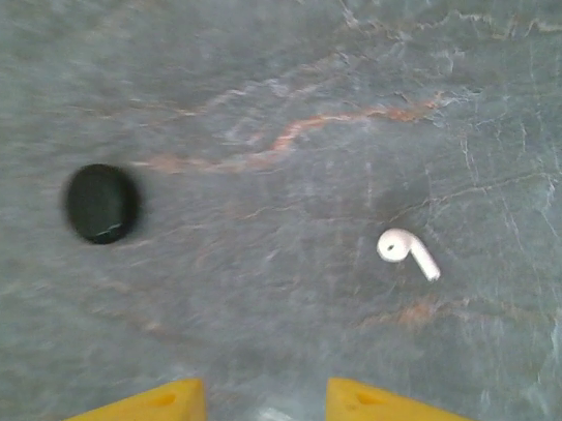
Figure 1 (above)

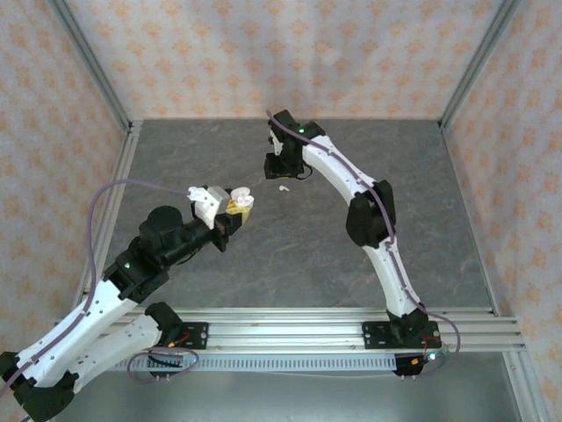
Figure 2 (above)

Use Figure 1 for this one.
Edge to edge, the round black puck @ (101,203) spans 4.7 cm.
